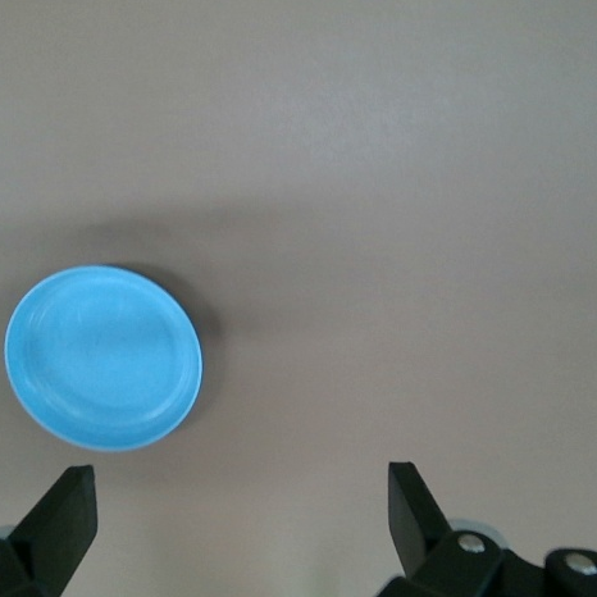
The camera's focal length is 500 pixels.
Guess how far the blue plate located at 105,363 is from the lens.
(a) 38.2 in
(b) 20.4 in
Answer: (b) 20.4 in
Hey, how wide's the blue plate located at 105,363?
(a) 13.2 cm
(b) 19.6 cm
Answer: (b) 19.6 cm
